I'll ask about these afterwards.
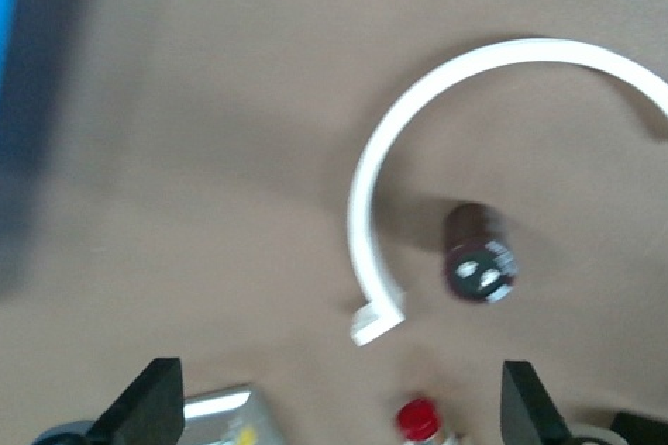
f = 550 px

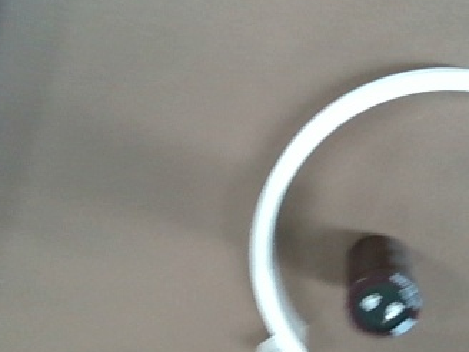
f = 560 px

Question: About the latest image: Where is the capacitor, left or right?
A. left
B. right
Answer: B. right

